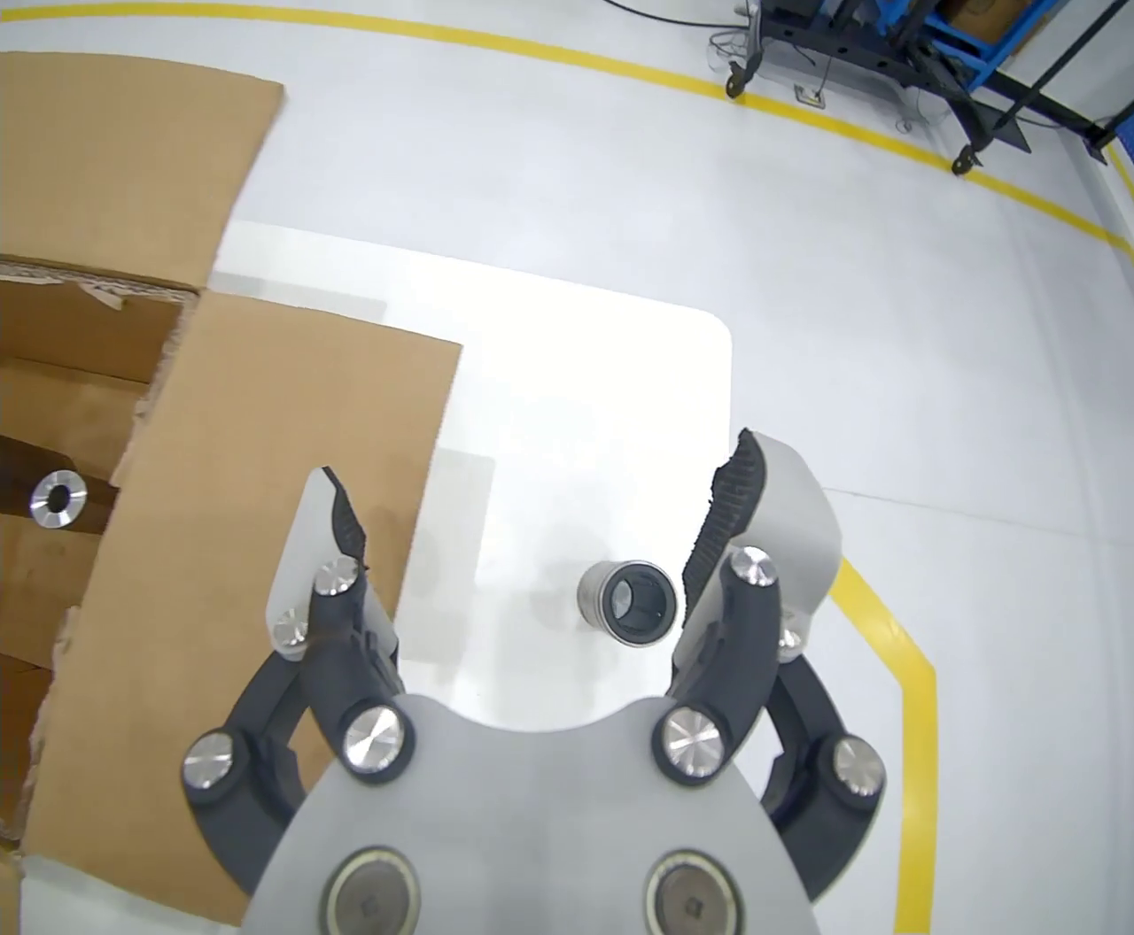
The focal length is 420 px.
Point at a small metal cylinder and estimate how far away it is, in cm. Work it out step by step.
Pixel: (612, 595)
Endpoints: (626, 561), (626, 645)
Apparent span = 645 - 561 = 84 px
True span ~ 4.9 cm
Distance from the camera = focal length * true span / apparent span = 420 * 4.9 / 84 = 24.5 cm
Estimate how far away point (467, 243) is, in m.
1.108
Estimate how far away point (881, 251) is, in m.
1.312
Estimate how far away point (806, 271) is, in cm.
123.9
